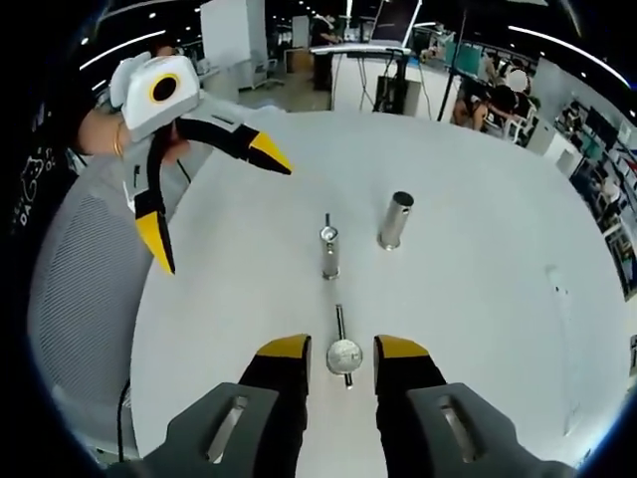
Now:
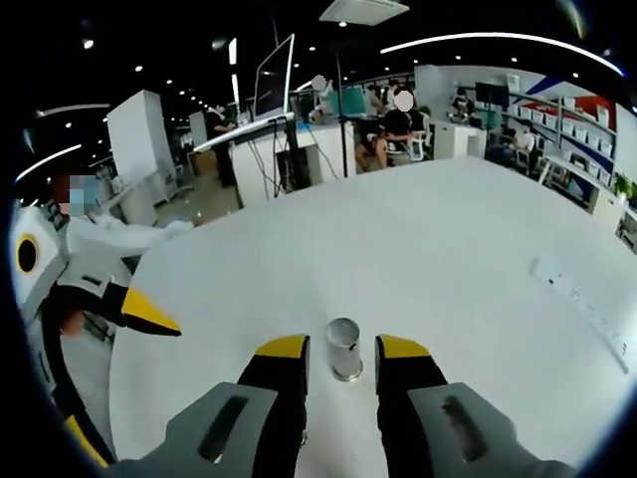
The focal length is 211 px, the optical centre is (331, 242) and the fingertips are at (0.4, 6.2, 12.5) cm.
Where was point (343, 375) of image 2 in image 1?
[385, 243]
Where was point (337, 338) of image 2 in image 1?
[395, 202]
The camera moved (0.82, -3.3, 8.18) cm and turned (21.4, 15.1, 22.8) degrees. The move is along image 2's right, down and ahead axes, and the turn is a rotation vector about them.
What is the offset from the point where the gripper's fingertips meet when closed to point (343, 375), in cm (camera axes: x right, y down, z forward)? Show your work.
Same point in image 1: (385, 243)
Lens distortion: too large to triangulate
Depth by eye: about 13.5 cm
Right of the camera: about 1.0 cm
Down from the camera: about 9.9 cm
Offset = (right, down, depth) - fingertips = (1.0, 9.9, 13.5) - (0.4, 6.2, 12.5) = (0.6, 3.7, 1.0) cm
Between the fingers? no
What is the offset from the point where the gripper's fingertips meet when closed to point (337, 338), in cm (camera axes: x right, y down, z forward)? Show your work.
Same point in image 1: (395, 202)
Lens distortion: too large to triangulate
Depth by eye: about 10.5 cm
Right of the camera: about 0.3 cm
Down from the camera: about 5.1 cm
Offset = (right, down, depth) - fingertips = (0.3, 5.1, 10.5) - (0.4, 6.2, 12.5) = (-0.1, -1.1, -2.0) cm
Between the fingers? maybe
